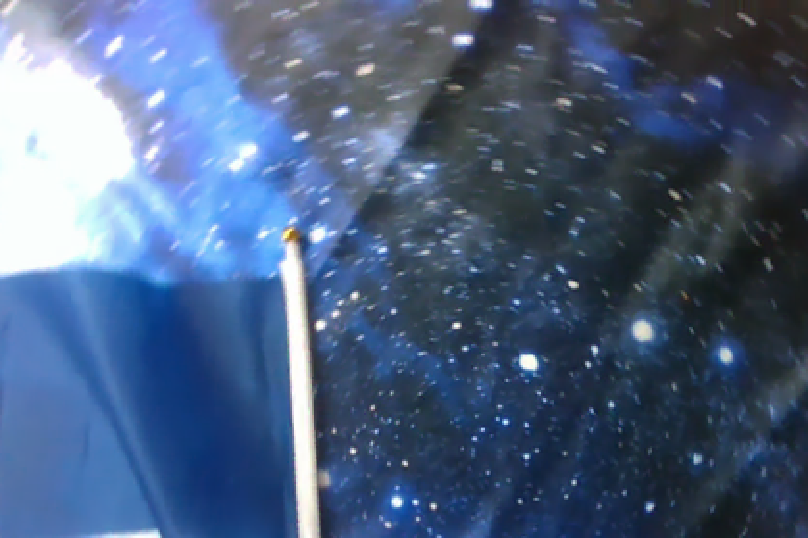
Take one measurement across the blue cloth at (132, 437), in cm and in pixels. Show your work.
True span ≈ 12.4 cm
Endpoints: (124, 276), (138, 529)
Apparent span = √((138 − 124)² + (529 − 276)²) = 253 px
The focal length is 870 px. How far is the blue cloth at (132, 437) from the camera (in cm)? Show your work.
Depth = focal length × true span ÷ apparent span = 870 × 12.4 ÷ 253 = 42.6 cm
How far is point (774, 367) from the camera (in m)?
0.38
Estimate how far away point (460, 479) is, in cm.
40.1
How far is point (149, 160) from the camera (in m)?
0.41
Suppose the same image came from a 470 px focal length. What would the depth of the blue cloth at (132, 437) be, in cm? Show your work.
Depth = focal length × true span ÷ apparent span = 470 × 12.4 ÷ 253 = 23.0 cm
